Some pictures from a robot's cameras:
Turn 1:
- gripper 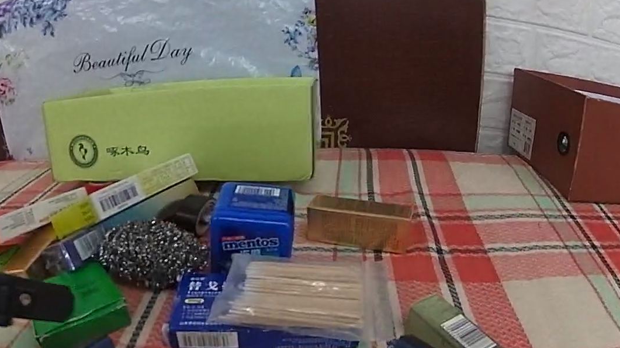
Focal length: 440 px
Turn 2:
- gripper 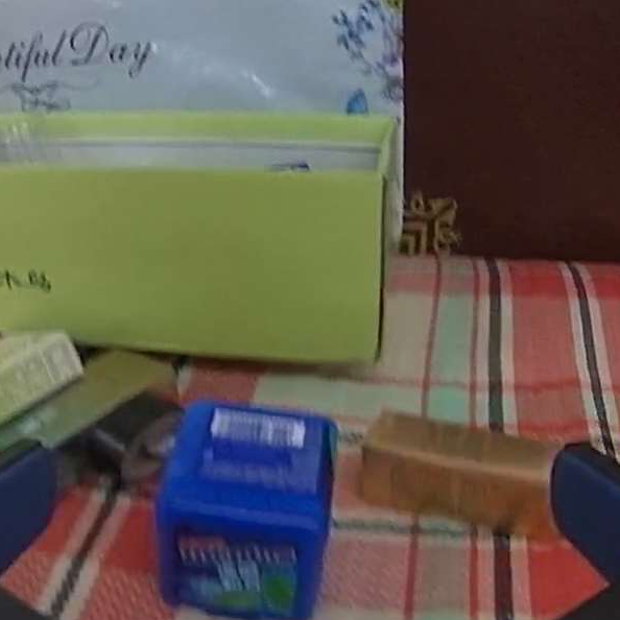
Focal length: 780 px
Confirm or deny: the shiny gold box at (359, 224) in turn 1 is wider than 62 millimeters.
no
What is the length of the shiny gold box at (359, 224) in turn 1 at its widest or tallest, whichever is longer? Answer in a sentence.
The real-world length of the shiny gold box at (359, 224) in turn 1 comes to approximately 82 millimeters.
